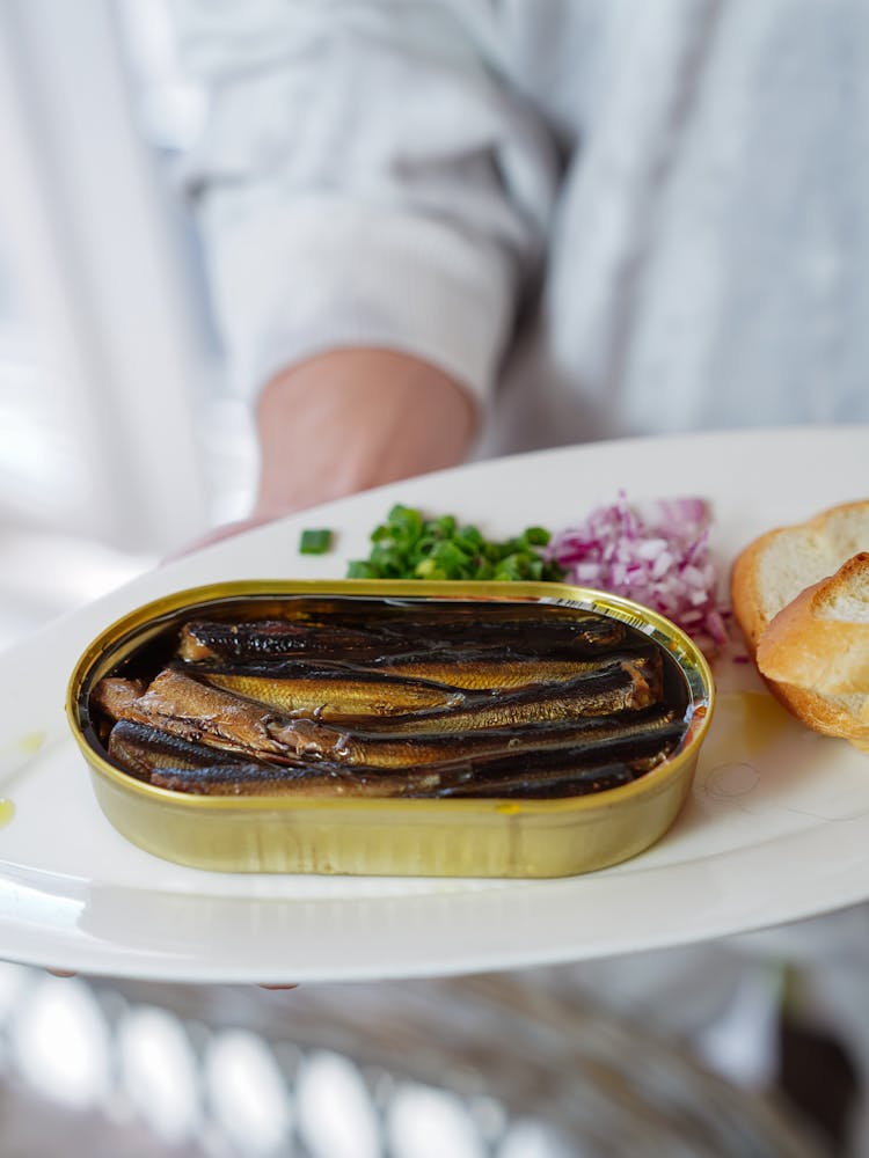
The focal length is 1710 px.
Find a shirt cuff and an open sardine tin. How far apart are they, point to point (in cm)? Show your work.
Shirt cuff: at (356, 287), depth ~ 60.0 cm
Open sardine tin: at (392, 816), depth ~ 39.3 cm
Difference in the image plane ~ 15.8 cm
Depth difference = 60.0 - 39.3 = 20.7 cm
Total distance = sqrt(difference in the image plane**2 + depth difference**2) = sqrt(15.8**2 + 20.7**2) = 26.0 cm
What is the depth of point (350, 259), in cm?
60.5
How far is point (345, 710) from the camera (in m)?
0.426
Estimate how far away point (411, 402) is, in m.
0.601
